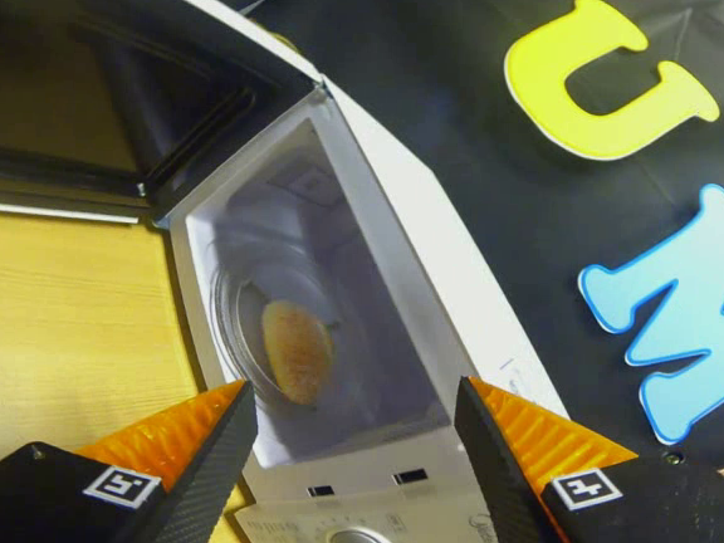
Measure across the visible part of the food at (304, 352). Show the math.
Actual span ≈ 6.0 cm
Edges: (265, 352), (332, 352)
Span in the image = 332 - 265 = 67 px
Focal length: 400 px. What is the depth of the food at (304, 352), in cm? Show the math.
Distance = focal length * actual span / span in the image = 400 * 6.0 / 67 = 35.8 cm
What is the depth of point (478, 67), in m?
0.608
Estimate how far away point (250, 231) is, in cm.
41.3
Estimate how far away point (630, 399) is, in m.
0.422
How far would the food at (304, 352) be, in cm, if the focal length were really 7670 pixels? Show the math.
Distance = focal length * actual span / span in the image = 7670 * 6.0 / 67 = 686.9 cm
